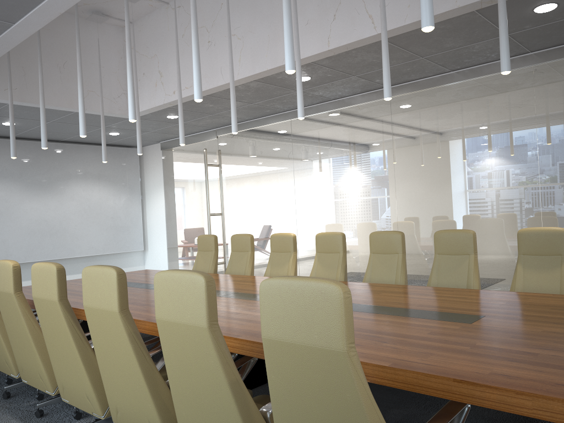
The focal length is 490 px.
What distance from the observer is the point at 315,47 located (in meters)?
5.65

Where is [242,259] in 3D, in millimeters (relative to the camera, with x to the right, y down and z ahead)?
(-582, 694, 7115)

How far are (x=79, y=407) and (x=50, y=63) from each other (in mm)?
5625

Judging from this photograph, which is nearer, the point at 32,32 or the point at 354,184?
the point at 32,32

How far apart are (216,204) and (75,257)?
11.3 ft

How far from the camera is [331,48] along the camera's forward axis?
5503 millimetres

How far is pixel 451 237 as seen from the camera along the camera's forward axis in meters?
5.05

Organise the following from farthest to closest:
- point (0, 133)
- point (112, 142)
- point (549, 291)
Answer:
point (112, 142), point (0, 133), point (549, 291)

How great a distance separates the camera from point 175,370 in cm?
261

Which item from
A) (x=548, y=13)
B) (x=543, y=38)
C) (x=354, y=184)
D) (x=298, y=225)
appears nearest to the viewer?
(x=548, y=13)

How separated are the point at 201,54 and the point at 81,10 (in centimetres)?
221

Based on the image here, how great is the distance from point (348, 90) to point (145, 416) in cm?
575

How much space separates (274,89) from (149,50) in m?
2.27

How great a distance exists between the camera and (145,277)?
6747 millimetres

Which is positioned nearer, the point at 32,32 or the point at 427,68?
the point at 32,32

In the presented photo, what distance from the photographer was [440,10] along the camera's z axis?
465 centimetres

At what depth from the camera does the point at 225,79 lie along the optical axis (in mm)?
6692

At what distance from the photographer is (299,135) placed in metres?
8.66

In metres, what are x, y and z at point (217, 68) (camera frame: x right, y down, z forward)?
(-0.89, -1.99, 6.79)

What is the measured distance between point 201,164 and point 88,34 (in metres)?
3.47

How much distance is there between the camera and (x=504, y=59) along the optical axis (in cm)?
366

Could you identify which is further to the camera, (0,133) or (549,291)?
(0,133)

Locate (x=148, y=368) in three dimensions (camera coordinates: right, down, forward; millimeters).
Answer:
(-793, 934, 2913)
